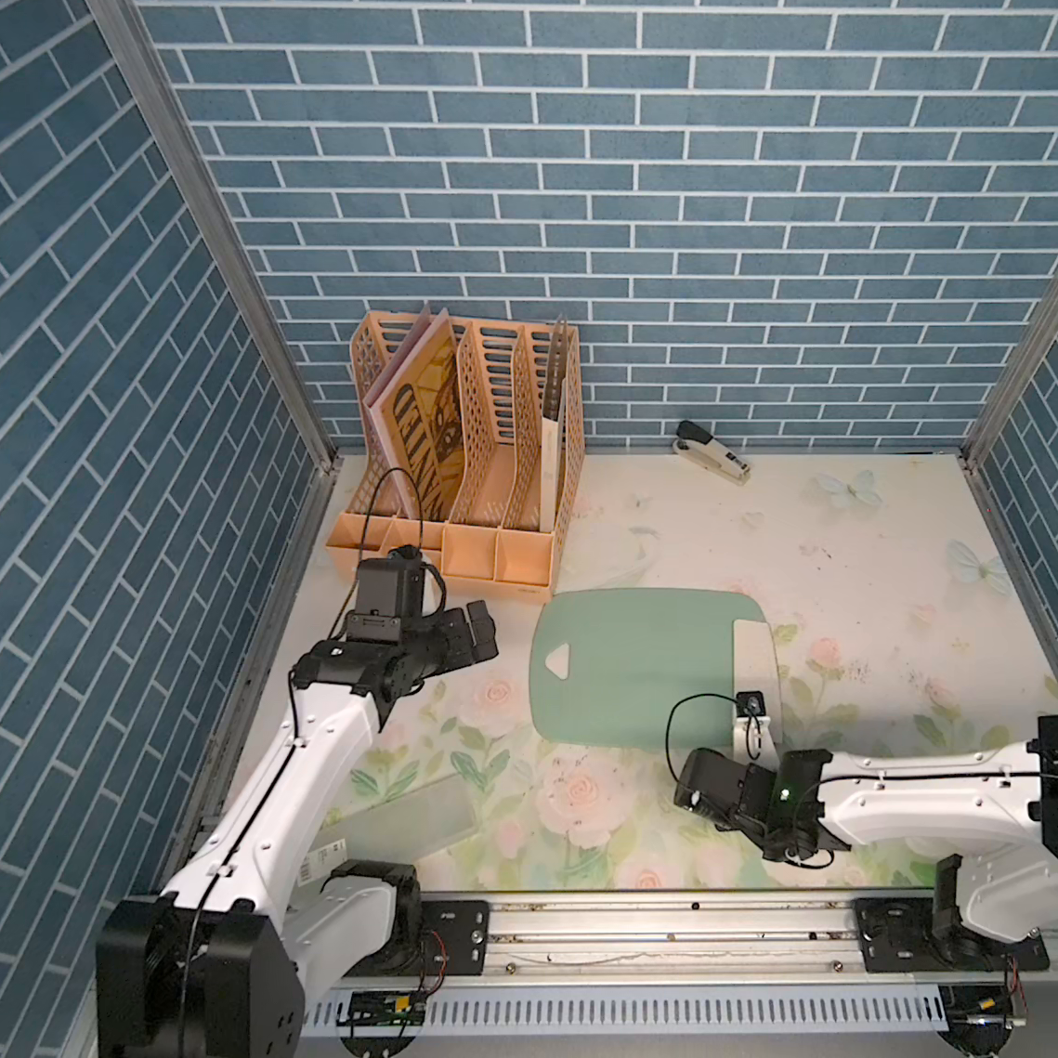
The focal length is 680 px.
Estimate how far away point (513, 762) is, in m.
0.883
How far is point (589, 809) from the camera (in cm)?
84.5
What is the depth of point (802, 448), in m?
1.284
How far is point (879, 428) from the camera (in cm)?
124.5
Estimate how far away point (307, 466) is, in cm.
123.6
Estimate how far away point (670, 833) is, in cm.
82.8
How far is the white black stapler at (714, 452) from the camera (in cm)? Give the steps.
Endpoints: (676, 434), (751, 471)
True size: about 14.8 cm
Size in the image = sqrt((751 - 676)^2 + (471 - 434)^2) = 84 px
Depth = focal length * true size / size in the image = 680 * 14.8 / 84 = 119.8 cm
